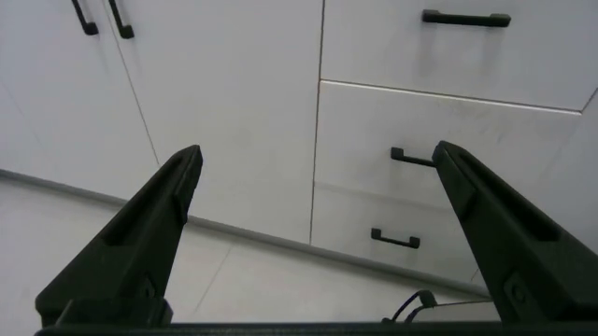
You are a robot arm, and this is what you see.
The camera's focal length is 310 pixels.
Depth to the spot at (121, 20), please.
A: 1032 millimeters B: 125 millimeters C: 253 millimeters D: 511 millimeters
D
How far apart are the spot at (522, 265) and the spot at (344, 260) in real space, point to point?
A: 418 millimeters B: 752 millimeters
B
What's the spatial distance between the spot at (276, 280) and the spot at (462, 88)?
A: 968 millimeters B: 1565 millimeters C: 2532 millimeters D: 598 millimeters
D
